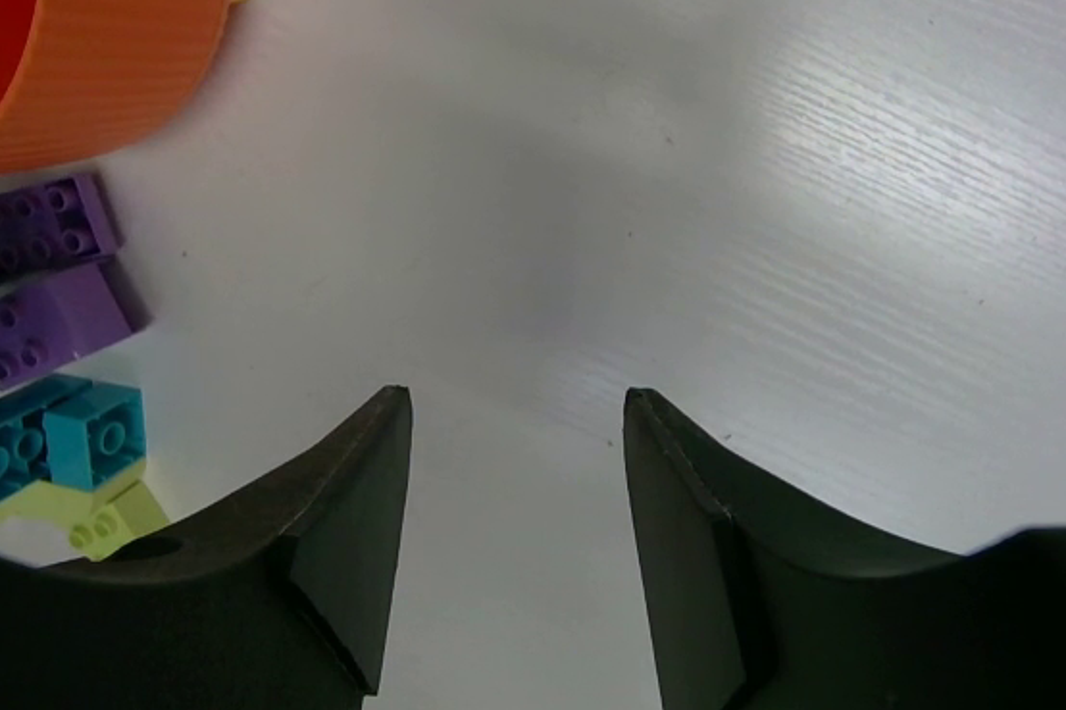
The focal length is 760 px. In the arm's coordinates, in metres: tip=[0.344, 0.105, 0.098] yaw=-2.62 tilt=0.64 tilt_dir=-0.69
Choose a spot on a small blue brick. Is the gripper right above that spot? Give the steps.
Small blue brick: at (95, 430)
Where the gripper would land: (602, 275)
Error right in the picture ≈ -0.198 m
Error up in the picture ≈ -0.069 m
Picture right, in the arm's axes = (cos(yaw), sin(yaw)) = (cos(-2.62), sin(-2.62)) = (-0.867, -0.498)
Picture up, in the arm's axes = (-sin(yaw), cos(yaw)) = (0.498, -0.867)
Move = error right × picture right + error up × picture up = -0.198 × (-0.867, -0.498) + (-0.069) × (0.498, -0.867) = (0.137, 0.158) m
Target = tip + move = (0.344, 0.105) + (0.137, 0.158) = (0.481, 0.263) m
Distance to move = √(0.137² + 0.158²) = 0.209 m
Lined up (within 0.02 m)? 0.209 ≥ 0.02, so no
